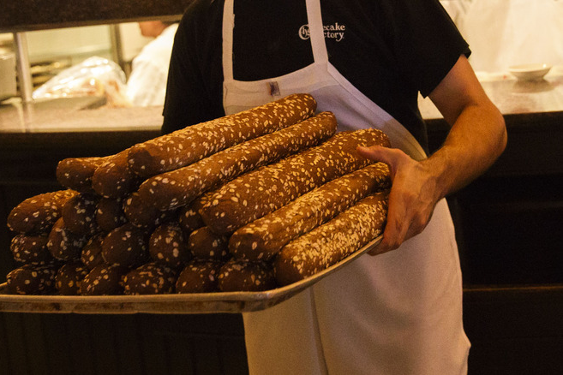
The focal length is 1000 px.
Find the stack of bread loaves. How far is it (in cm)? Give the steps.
Position in the image: (206, 207)
Edge pixels: (11, 248), (386, 171)
Apparent size = √((386 − 11)² + (248 − 171)²) = 383 px
Physical size ≈ 61.3 cm
Distance from the camera = focal length × physical size ÷ apparent size = 1000 × 61.3 ÷ 383 = 160.1 cm
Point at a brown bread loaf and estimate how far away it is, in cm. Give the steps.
Position in the image: (234, 162)
Edge pixels: (143, 198), (335, 121)
Apparent size = √((335 − 143)² + (198 − 121)²) = 207 px
Physical size ≈ 33.3 cm
Distance from the camera = focal length × physical size ÷ apparent size = 1000 × 33.3 ÷ 207 = 160.9 cm
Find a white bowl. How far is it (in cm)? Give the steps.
Position in the image: (530, 71)
Edge pixels: (510, 72), (550, 68)
Apparent size = √((550 − 510)² + (72 − 68)²) = 40 px
Physical size ≈ 11.8 cm
Distance from the camera = focal length × physical size ÷ apparent size = 1000 × 11.8 ÷ 40 = 295.0 cm
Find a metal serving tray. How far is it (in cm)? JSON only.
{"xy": [158, 300], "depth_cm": 149.6}
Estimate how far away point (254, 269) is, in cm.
153.1
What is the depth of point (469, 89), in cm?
193.6
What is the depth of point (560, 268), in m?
2.589
